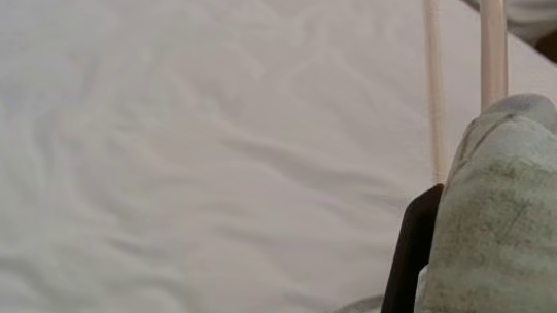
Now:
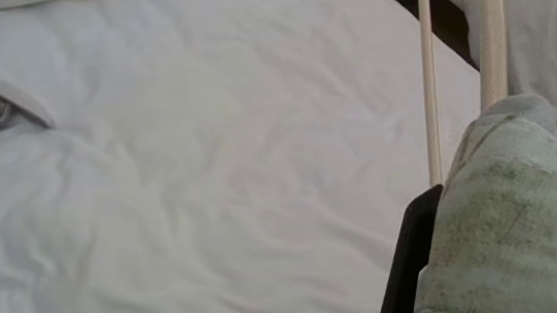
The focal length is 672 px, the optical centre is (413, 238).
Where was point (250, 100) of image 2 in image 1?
[133, 11]
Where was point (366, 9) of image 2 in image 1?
out of view
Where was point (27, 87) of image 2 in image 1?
out of view
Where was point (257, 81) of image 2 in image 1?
out of view
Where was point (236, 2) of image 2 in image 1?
out of view
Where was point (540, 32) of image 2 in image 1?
out of view
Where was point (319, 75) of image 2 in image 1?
out of view
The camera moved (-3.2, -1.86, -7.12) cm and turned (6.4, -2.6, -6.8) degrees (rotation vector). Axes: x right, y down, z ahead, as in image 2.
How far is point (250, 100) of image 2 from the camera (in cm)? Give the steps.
Match in image 1: (133, 11)
Lens distortion: small
With the camera's turn undone = (133, 11) rotated by (-6.4, 2.6, 6.8) degrees = (199, 67)
Shift in x = 199 - 250 = -51 px
Pixels from centre = 199 - 413 = -214 px
Depth = (focal length * move right - pixels from centre * move ahead) / shift = (672 * (-3.2) - (-214) * (-7.12)) / (-51) = (-2150.4 - 1523.68) / (-51) = -3674.08 / (-51) = 72.0 cm
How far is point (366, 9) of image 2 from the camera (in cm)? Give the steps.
Match in image 1: out of view, so can't triangulate
Estimated depth: about 92.3 cm
